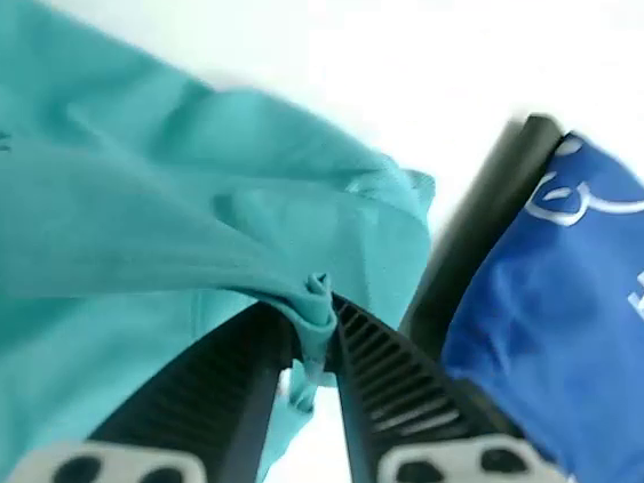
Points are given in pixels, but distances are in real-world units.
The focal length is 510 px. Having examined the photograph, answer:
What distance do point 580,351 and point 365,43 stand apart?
0.544ft

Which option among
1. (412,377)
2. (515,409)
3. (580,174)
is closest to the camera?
(412,377)

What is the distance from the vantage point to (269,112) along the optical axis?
21.5cm

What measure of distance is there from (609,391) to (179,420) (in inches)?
7.36

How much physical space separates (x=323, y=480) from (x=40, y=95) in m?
0.195

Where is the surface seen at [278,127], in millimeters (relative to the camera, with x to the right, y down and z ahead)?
(-18, -48, 215)

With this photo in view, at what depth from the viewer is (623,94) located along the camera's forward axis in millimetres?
276

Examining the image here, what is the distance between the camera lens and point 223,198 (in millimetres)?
202

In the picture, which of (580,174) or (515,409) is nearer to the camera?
(515,409)

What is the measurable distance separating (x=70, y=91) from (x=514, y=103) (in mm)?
204

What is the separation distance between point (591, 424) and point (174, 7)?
0.808 ft

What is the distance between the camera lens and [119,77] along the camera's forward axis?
0.665ft

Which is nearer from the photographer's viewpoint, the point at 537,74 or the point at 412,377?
the point at 412,377

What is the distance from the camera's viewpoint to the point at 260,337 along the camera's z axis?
4.55 inches

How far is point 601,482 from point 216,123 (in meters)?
0.217

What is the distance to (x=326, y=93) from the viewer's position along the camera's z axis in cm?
24.0

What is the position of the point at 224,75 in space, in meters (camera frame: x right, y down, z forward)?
(-0.043, -0.074, 0.230)

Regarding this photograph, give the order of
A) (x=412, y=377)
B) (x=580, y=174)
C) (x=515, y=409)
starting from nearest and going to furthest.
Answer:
(x=412, y=377) → (x=515, y=409) → (x=580, y=174)

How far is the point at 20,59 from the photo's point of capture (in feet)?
0.642

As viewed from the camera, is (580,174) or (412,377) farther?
(580,174)

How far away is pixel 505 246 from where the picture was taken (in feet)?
0.732

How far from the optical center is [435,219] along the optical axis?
24.8cm

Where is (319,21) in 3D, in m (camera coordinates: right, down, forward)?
(-0.001, -0.104, 0.241)
